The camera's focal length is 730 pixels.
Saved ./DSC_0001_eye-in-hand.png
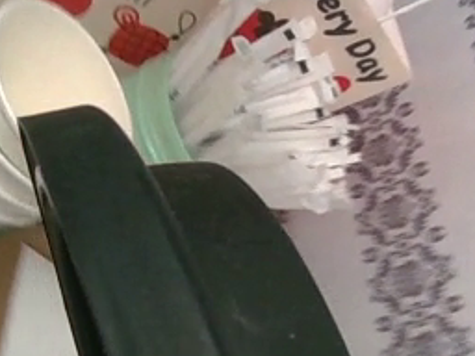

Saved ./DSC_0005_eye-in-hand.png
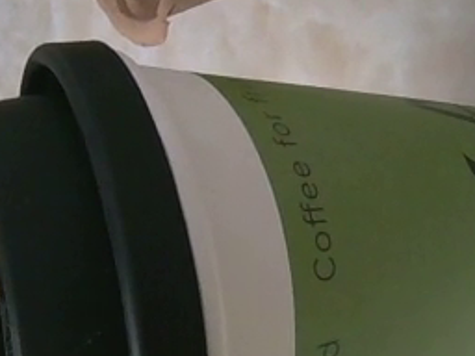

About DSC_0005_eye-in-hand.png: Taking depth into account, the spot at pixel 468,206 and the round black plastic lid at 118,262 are 6.5 cm apart.
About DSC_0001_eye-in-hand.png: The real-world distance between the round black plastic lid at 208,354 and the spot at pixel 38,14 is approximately 30.5 cm.
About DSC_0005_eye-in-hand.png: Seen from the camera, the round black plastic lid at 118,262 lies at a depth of 9.1 cm.
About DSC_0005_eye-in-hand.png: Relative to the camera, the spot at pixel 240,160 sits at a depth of 10.3 cm.
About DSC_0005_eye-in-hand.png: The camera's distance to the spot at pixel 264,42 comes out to 27.3 cm.
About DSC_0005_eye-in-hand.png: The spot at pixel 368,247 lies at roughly 10.9 cm from the camera.
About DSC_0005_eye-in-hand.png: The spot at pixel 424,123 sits 13.6 cm from the camera.
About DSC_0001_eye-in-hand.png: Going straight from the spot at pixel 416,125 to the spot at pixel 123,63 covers 26.2 cm.
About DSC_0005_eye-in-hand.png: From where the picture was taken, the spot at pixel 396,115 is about 13.4 cm away.
